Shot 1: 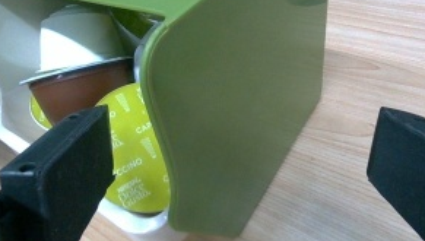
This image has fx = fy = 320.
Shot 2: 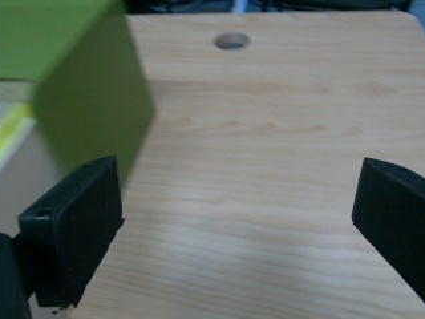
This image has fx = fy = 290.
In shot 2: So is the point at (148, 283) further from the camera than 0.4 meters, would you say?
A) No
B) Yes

A) No

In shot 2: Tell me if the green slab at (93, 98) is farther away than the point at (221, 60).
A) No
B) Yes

A) No

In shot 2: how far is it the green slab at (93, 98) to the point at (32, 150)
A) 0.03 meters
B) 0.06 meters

B) 0.06 meters

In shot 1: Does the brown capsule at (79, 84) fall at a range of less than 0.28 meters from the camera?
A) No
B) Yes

B) Yes

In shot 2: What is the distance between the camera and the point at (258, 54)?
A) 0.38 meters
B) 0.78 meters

A) 0.38 meters

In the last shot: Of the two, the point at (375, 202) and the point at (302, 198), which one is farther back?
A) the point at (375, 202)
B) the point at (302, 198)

B) the point at (302, 198)

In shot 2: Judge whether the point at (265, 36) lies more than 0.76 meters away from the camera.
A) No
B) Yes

A) No

